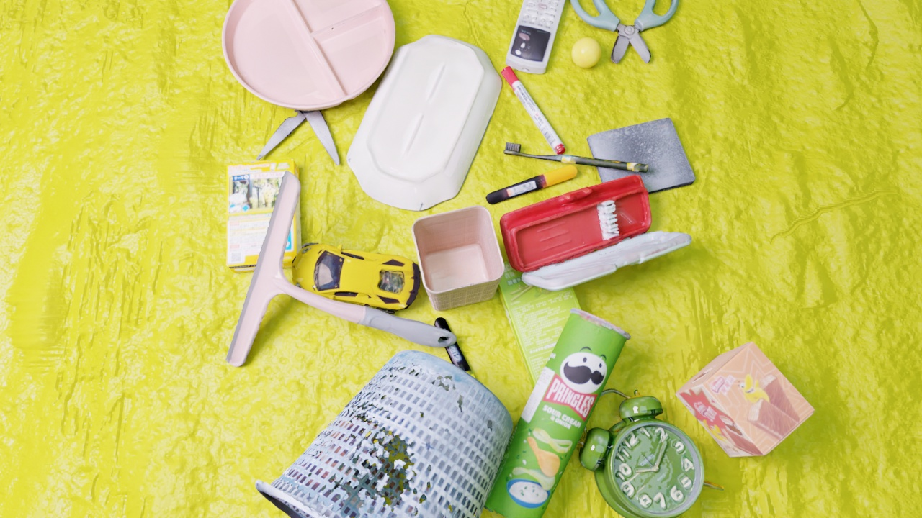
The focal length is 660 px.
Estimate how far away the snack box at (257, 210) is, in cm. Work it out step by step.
Opposite edges: (252, 163), (252, 269)
Actual size: about 13.4 cm
Size in the image = 269 - 163 = 106 px
Distance from the camera = focal length * actual size / size in the image = 660 * 13.4 / 106 = 83.4 cm
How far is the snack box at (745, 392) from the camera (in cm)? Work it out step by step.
Opposite edges: (709, 363), (780, 443)
Actual size: about 11.9 cm
Size in the image = sqrt((780 - 709)^2 + (443 - 363)^2) = 107 px
Distance from the camera = focal length * actual size / size in the image = 660 * 11.9 / 107 = 73.4 cm
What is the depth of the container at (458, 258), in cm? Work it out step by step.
Opposite edges: (449, 211), (470, 304)
Actual size: about 11.1 cm
Size in the image = sqrt((470 - 449)^2 + (304 - 211)^2) = 95 px
Distance from the camera = focal length * actual size / size in the image = 660 * 11.1 / 95 = 77.1 cm
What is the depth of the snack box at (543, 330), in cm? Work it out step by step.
Opposite edges: (571, 288), (534, 384)
Actual size: about 12.4 cm
Size in the image = sqrt((571 - 534)^2 + (384 - 288)^2) = 103 px
Distance from the camera = focal length * actual size / size in the image = 660 * 12.4 / 103 = 79.5 cm
